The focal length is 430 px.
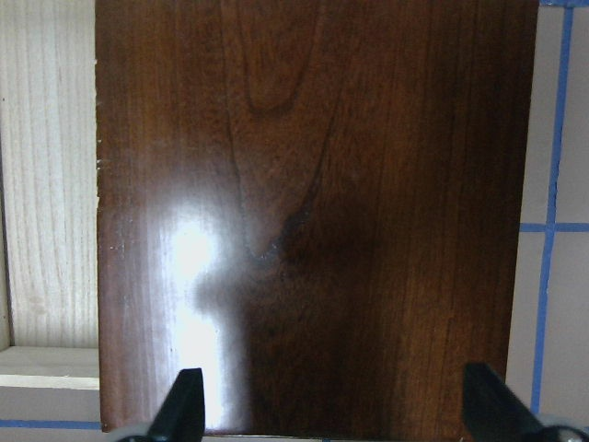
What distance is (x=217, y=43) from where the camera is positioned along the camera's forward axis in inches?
9.68

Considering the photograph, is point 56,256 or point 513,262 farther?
point 56,256

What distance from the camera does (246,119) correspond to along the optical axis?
0.251 metres

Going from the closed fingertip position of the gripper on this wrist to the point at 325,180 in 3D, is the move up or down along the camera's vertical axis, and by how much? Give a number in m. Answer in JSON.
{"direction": "up", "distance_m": 0.083}

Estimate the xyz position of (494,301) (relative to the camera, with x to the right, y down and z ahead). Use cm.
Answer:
(12.3, 4.9, 26.5)

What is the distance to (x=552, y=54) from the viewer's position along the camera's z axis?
0.455 m

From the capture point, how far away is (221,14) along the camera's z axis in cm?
24.4

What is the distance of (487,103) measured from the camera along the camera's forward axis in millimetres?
250

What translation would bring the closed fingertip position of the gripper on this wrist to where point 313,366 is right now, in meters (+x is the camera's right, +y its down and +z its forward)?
(-0.002, 0.034, 0.109)

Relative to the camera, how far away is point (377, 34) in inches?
9.65

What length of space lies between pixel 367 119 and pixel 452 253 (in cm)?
9.7

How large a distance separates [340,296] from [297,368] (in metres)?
0.053

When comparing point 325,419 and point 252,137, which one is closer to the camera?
point 252,137

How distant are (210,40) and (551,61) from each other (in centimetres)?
39.1

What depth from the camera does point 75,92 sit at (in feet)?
1.510

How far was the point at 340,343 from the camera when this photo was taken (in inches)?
10.54

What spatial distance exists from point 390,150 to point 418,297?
9.2 centimetres

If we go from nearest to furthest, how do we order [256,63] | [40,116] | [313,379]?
[256,63] < [313,379] < [40,116]

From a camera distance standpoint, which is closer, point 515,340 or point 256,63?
point 256,63

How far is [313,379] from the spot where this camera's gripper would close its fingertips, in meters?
0.118

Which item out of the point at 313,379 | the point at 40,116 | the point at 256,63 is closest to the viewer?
the point at 256,63

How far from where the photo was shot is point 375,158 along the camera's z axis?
0.834 feet

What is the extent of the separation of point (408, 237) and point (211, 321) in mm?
132

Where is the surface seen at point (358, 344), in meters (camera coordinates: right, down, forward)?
(0.039, 0.077, 0.268)

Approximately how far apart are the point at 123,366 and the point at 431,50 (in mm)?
267

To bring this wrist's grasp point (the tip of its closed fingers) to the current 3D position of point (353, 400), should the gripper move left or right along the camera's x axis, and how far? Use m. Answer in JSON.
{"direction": "right", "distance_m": 0.024}

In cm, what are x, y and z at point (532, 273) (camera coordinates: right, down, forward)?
(26.5, 5.7, 48.1)
